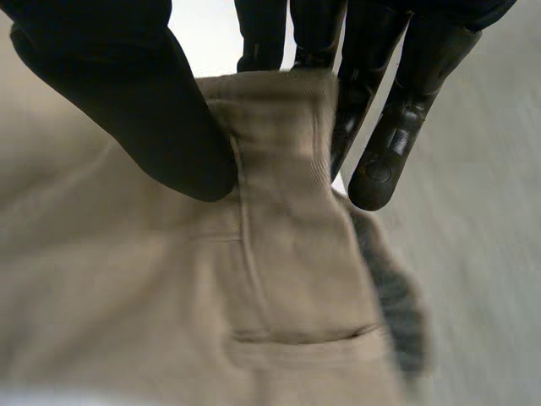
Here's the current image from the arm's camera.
In camera coordinates, point (x=487, y=123) has a depth of 54 cm.
Going straight from point (x=511, y=271) to point (x=487, y=123) covers 24 cm.
The 3D distance between point (x=529, y=98) and point (x=526, y=337) comes to 37 cm.
Point (x=480, y=185) lies at a distance from point (x=473, y=305) of about 20 cm.
In this image, the depth of point (x=480, y=185) is roughly 54 cm.
